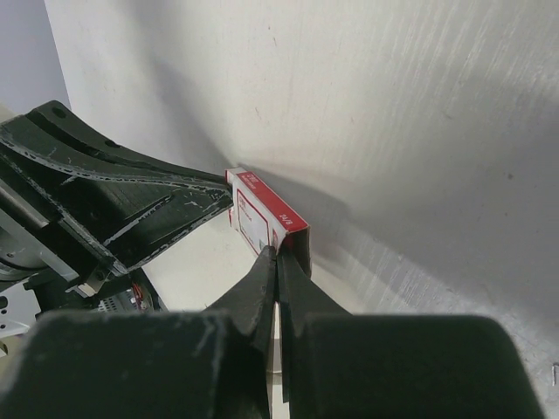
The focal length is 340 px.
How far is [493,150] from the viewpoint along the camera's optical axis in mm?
91

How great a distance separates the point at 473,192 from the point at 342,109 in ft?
0.179

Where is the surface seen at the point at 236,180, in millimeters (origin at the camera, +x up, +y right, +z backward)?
(17, -24, -181)

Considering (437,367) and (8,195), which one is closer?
(437,367)

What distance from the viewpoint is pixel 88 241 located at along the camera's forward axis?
0.187 metres

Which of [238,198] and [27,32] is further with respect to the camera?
[27,32]

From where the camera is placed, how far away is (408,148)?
0.110 meters

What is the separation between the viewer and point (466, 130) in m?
0.094

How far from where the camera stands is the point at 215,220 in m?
0.250

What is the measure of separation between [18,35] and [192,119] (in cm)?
55.5

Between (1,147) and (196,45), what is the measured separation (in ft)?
0.372

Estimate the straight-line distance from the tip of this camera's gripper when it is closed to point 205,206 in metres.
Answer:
0.066

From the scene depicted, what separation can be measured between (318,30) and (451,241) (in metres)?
0.088

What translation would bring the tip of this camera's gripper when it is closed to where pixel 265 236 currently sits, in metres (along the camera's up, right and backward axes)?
(0.007, -0.006, -0.004)

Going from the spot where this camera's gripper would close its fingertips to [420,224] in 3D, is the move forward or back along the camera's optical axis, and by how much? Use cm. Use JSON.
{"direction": "back", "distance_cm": 3.4}

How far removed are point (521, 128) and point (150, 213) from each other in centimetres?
17.5

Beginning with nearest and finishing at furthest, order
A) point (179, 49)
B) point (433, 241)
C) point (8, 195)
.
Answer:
point (433, 241) < point (8, 195) < point (179, 49)

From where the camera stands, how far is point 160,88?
0.256m

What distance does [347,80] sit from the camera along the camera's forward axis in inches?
4.77

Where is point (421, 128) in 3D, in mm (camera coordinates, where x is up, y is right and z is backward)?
(26, 44, -105)

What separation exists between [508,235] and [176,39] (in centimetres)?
20.9

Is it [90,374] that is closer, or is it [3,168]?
[90,374]

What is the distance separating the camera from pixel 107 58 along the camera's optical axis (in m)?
0.338

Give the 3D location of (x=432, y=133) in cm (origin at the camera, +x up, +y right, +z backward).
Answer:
(2.4, 4.6, -10.3)

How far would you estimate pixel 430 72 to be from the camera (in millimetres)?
98

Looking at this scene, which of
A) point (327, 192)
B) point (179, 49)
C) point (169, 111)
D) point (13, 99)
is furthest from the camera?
point (13, 99)

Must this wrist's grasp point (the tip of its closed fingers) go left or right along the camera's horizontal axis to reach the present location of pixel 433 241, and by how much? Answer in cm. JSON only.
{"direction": "right", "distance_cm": 5.3}
